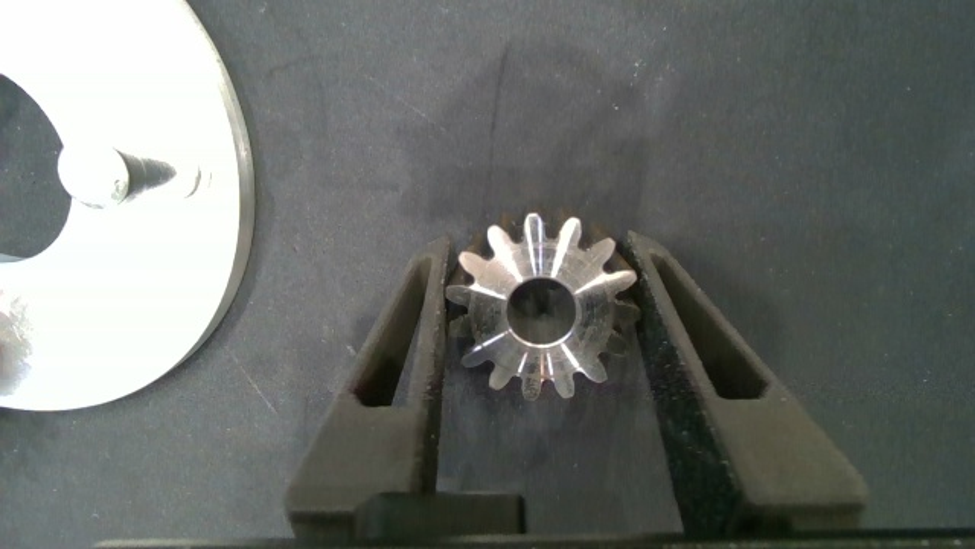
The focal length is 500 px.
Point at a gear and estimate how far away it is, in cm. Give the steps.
Pixel: (546, 313)
Endpoints: (538, 215), (545, 378)
Size in pixels = √((545 − 538)² + (378 − 215)²) = 163 px
Actual size ≈ 3.6 cm
Distance = focal length × actual size / size in pixels = 500 × 3.6 / 163 = 11.0 cm
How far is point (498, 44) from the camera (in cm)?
11.5
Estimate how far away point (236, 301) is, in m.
0.137
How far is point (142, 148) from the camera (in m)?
0.124
